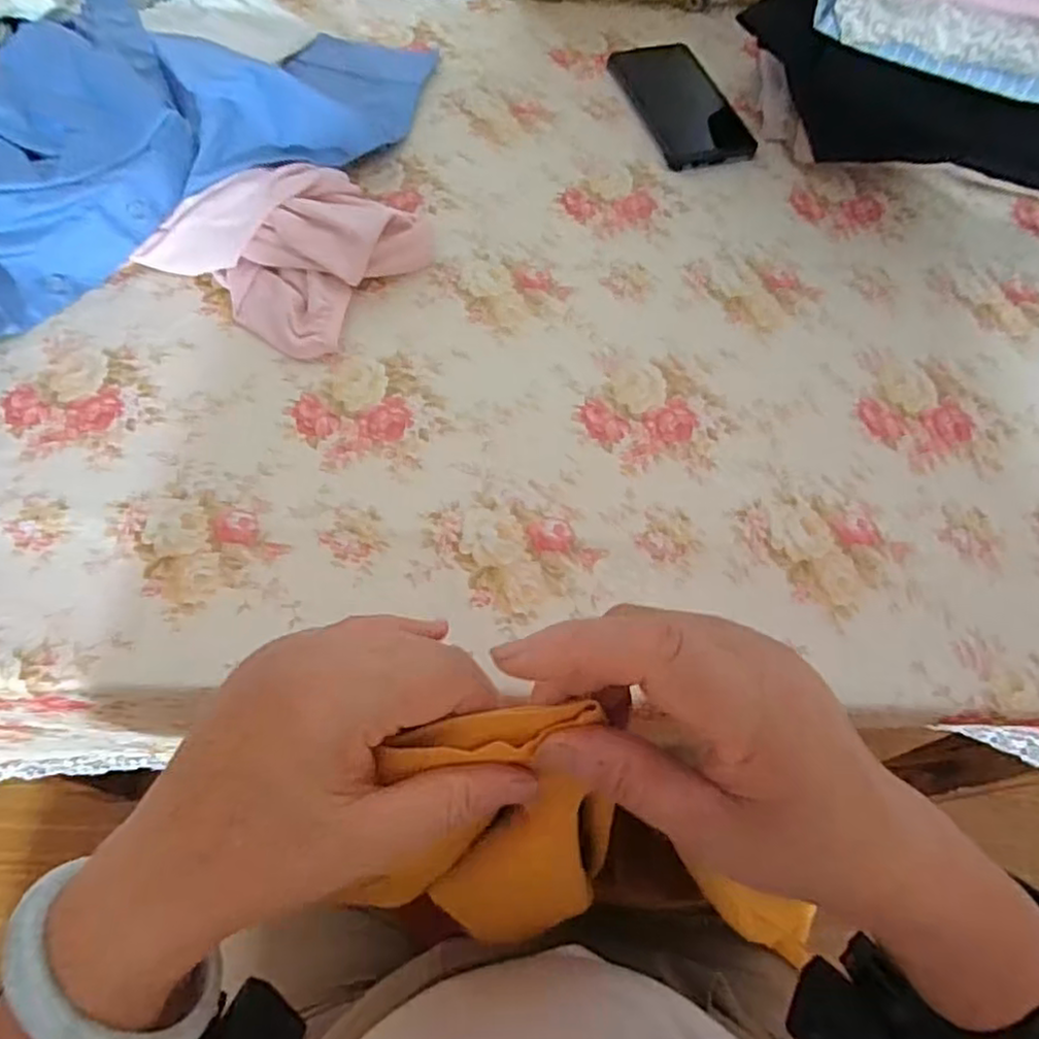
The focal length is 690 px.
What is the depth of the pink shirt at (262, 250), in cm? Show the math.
Opposite edges: (131, 260), (431, 248)
Real size parallel to the image plane ≈ 21.3 cm
Size in the image = √((431 - 131)² + (260 - 248)²) = 300 px
Distance from the camera = focal length · real size / size in the image = 690 · 21.3 / 300 = 49.0 cm
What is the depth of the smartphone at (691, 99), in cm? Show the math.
Opposite edges: (609, 55), (753, 155)
Real size parallel to the image plane ≈ 15.4 cm
Size in the image = √((753 - 609)² + (155 - 55)²) = 175 px
Distance from the camera = focal length · real size / size in the image = 690 · 15.4 / 175 = 60.7 cm
